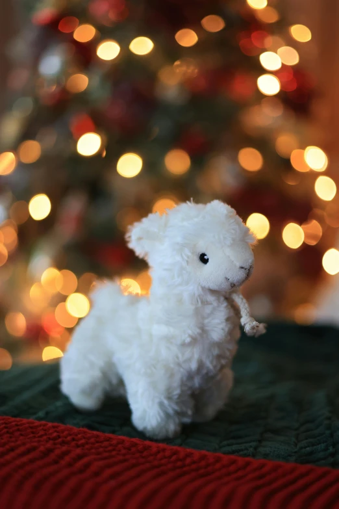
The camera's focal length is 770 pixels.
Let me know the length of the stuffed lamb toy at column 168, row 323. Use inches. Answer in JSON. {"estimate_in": 6.1}
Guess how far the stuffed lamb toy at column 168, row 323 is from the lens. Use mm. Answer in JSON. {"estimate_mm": 505}
